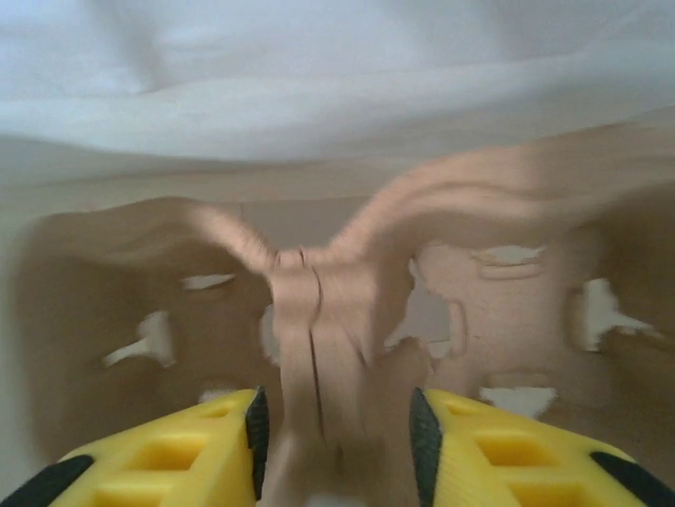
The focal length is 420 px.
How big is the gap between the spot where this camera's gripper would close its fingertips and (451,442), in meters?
0.032

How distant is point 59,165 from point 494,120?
0.950ft

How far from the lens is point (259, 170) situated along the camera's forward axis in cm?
27.3

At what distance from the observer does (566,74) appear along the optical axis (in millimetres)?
294

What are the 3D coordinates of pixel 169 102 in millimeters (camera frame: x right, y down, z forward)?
(-104, -97, 263)

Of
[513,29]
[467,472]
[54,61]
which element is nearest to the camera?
[467,472]

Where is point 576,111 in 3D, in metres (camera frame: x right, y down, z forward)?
(0.176, -0.104, 0.297)

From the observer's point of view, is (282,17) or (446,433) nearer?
(446,433)

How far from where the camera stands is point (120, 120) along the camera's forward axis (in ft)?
0.854

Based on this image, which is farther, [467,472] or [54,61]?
[54,61]

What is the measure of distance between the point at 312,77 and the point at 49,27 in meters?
0.163

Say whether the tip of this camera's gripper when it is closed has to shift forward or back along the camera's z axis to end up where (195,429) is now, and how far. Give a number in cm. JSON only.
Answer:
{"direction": "back", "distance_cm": 2.2}

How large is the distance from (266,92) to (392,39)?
0.304ft

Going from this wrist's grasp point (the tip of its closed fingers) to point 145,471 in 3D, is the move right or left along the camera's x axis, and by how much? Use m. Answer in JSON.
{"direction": "left", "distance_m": 0.028}

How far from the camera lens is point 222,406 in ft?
0.266

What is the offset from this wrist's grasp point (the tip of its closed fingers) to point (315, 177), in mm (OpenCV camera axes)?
(-13, -86, 185)

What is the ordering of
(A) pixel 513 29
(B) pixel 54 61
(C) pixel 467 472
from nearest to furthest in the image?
(C) pixel 467 472, (B) pixel 54 61, (A) pixel 513 29

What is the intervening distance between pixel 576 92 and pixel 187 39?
271mm

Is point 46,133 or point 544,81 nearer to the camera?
point 46,133

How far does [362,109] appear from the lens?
0.279m

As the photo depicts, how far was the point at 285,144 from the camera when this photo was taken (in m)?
0.274

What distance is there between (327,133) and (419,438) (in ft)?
0.743

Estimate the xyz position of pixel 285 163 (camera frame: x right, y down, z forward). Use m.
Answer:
(-0.031, -0.061, 0.275)

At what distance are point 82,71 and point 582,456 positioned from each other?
30.9cm

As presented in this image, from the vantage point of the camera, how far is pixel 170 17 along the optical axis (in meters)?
0.259

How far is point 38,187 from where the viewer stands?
0.257 meters

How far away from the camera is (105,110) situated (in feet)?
0.849
